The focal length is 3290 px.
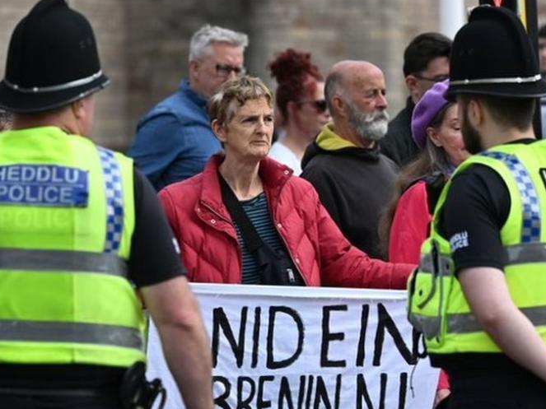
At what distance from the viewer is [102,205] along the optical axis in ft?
29.3

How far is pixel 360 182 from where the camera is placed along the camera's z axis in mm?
15311

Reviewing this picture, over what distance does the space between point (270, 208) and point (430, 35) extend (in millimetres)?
4683

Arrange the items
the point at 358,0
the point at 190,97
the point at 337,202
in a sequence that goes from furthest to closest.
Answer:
the point at 358,0 > the point at 190,97 > the point at 337,202

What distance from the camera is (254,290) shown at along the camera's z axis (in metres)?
12.8

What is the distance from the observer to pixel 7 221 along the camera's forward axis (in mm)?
8873

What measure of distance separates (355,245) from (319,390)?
1.94 m

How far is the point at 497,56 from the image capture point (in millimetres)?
9884

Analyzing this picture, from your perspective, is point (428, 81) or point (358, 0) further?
point (358, 0)

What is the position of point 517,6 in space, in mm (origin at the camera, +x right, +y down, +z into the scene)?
(1100, -889, 14801)

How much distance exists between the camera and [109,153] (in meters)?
9.11

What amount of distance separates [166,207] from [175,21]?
22651 mm

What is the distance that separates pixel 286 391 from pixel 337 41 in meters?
21.9

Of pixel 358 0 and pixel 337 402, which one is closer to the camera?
pixel 337 402

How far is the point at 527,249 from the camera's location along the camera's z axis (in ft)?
31.4

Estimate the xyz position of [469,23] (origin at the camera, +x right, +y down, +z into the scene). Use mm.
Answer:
(605, -557, 10111)

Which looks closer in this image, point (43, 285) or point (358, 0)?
point (43, 285)

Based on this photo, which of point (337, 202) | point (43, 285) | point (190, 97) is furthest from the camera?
point (190, 97)

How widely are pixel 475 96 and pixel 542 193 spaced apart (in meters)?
0.40

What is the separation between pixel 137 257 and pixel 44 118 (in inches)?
19.3

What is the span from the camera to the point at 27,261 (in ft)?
29.1

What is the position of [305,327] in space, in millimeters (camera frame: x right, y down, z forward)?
(132, 491, 13176)

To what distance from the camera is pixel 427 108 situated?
13.7 meters
